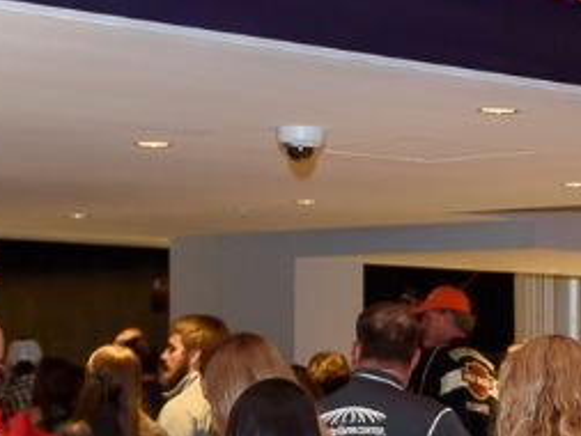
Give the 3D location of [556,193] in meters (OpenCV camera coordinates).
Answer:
(1.21, -0.11, 9.66)

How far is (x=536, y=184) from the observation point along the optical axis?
29.7 feet

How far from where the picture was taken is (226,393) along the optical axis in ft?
19.3

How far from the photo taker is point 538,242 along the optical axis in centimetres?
1118

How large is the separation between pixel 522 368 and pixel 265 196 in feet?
18.0

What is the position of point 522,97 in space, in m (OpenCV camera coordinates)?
(0.66, -0.35, 6.08)

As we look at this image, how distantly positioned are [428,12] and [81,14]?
107 cm

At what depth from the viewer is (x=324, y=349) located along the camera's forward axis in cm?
1256

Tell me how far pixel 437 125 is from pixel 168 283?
25.1 feet

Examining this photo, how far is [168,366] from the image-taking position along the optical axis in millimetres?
8123

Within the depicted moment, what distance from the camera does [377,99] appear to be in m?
6.18

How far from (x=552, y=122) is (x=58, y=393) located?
5.89 ft

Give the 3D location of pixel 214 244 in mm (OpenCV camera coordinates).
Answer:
(-439, 157, 13041)

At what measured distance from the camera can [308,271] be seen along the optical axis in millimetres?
12590

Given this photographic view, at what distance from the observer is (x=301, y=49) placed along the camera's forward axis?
17.3 ft

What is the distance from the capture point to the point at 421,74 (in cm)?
564
